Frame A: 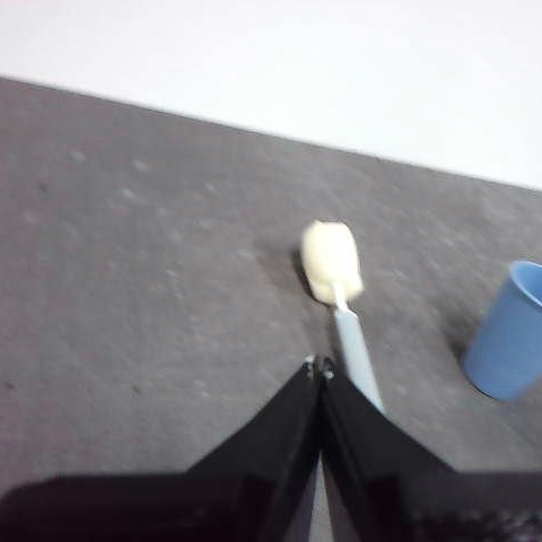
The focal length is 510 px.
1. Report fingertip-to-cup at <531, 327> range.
33.9 cm.
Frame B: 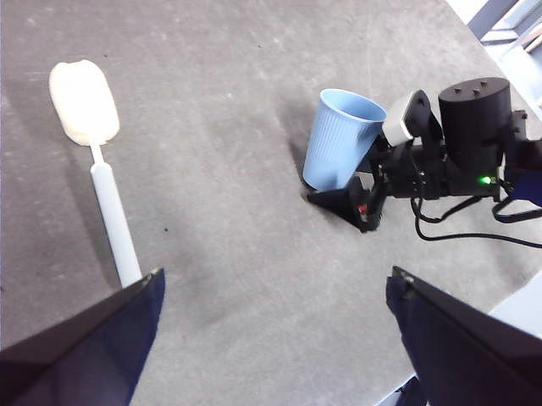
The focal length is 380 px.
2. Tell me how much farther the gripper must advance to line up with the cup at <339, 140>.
32.3 cm.
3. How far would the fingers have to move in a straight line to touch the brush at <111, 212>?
29.5 cm.
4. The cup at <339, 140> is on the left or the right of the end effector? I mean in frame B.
Right.
